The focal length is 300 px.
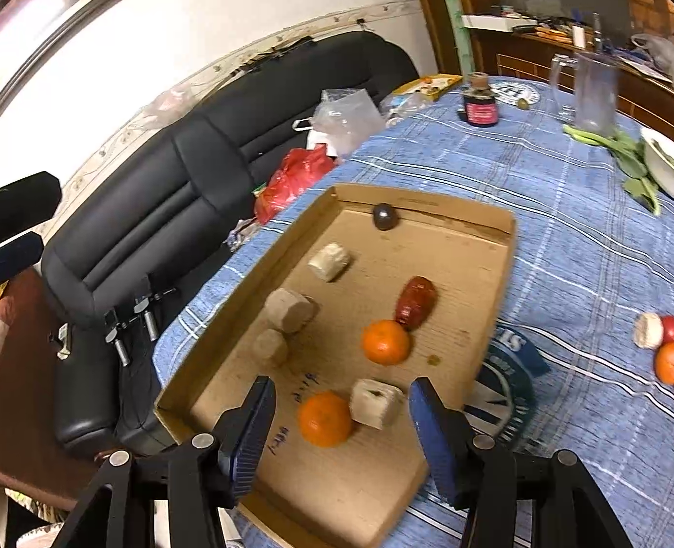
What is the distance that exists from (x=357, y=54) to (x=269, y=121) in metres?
0.48

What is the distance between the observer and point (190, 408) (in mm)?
232

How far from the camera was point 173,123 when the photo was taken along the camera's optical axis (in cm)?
90.1

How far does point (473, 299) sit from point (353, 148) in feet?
2.15

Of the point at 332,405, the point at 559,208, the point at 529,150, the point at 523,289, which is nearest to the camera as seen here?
the point at 332,405

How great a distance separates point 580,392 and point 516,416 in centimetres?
5.7

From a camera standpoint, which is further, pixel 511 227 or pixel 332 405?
pixel 511 227

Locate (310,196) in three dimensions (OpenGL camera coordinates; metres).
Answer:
(-0.035, 0.103, -0.386)

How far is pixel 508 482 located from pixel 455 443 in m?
0.02

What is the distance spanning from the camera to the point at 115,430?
672 millimetres

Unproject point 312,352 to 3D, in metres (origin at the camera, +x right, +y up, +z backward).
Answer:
(-0.020, -0.064, -0.237)

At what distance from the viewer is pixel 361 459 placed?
0.17m

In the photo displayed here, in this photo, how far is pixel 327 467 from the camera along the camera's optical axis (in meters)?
0.17

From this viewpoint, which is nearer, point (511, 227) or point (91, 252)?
point (511, 227)

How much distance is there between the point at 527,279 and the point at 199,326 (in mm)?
322

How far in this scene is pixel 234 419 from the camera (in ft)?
0.26

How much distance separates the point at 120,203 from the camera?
860 millimetres

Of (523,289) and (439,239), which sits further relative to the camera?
(439,239)

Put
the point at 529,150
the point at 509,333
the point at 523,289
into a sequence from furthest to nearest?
the point at 529,150
the point at 523,289
the point at 509,333

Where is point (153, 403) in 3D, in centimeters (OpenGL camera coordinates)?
(-54.4, -36.3, -69.6)

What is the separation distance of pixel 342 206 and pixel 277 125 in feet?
2.70

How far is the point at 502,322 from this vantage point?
0.687 feet

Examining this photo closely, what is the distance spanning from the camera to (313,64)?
0.96 metres
